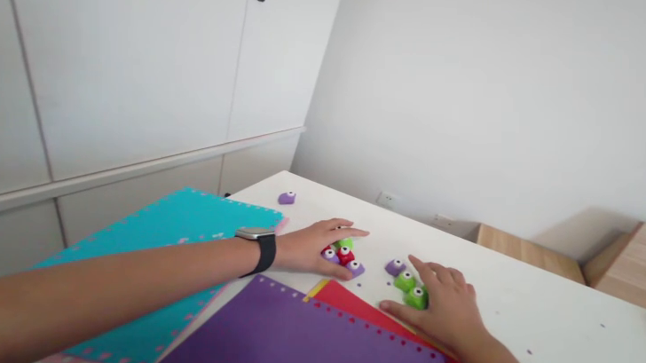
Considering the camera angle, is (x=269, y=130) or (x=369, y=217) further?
(x=269, y=130)

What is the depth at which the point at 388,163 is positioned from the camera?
1229 mm

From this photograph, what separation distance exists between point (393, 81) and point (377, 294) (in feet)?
2.860

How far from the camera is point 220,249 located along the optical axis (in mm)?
391

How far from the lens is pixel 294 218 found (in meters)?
0.615

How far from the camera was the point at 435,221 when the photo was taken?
4.215ft

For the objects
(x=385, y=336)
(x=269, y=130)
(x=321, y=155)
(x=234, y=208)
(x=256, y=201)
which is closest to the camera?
(x=385, y=336)

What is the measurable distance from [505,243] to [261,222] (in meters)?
1.005

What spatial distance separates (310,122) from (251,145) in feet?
0.921

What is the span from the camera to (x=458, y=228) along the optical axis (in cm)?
115.5

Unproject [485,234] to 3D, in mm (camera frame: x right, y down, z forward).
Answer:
(655, 291, 1068)

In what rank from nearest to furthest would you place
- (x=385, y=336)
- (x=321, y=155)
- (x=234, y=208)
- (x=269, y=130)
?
(x=385, y=336) → (x=234, y=208) → (x=269, y=130) → (x=321, y=155)

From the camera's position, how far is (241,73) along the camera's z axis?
77.0 cm

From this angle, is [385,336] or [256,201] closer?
[385,336]

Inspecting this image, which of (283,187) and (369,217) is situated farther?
(283,187)

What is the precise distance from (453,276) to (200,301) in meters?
0.359

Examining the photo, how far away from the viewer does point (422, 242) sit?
58.0 cm

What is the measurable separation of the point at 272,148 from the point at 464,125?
2.781ft

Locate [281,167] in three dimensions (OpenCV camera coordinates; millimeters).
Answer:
(-171, -88, 1280)

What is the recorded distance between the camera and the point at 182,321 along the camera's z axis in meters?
0.425

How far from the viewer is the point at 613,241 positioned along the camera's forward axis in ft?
2.940

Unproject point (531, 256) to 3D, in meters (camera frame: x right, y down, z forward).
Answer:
(0.798, 0.393, 0.987)

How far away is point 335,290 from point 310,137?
877mm
